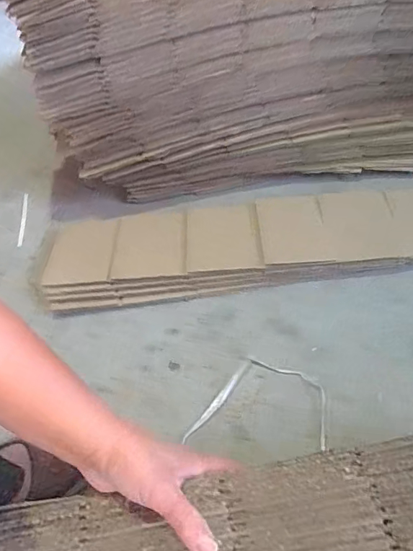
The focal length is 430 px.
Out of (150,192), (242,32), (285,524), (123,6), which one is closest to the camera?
(285,524)

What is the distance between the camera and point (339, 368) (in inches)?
21.59

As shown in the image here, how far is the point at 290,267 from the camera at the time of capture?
62.3 cm

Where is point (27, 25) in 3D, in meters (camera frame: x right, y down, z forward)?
(-0.233, -0.327, 0.574)

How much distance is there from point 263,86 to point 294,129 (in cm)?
8.7

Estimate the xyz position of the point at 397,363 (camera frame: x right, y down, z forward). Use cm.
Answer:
(24.6, 11.4, 53.7)

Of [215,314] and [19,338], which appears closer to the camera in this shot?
[19,338]

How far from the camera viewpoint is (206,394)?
55.4 centimetres

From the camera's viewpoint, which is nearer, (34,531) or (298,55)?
(34,531)

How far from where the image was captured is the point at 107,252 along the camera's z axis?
29.14 inches

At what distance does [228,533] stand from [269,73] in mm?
671

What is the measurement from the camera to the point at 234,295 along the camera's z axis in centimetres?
63.9

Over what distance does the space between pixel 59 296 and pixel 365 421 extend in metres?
0.460

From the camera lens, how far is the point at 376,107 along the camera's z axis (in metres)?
0.762

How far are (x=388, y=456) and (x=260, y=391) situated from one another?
0.723 ft

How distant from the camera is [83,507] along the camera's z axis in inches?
13.65

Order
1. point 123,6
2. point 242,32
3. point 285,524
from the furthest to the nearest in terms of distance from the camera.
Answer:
point 242,32, point 123,6, point 285,524

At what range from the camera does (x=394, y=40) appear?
30.18 inches

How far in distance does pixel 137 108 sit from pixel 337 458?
56.2cm

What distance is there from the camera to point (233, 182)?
2.524ft

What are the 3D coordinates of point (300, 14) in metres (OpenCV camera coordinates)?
(0.160, -0.440, 0.720)

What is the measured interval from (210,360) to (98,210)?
394 mm
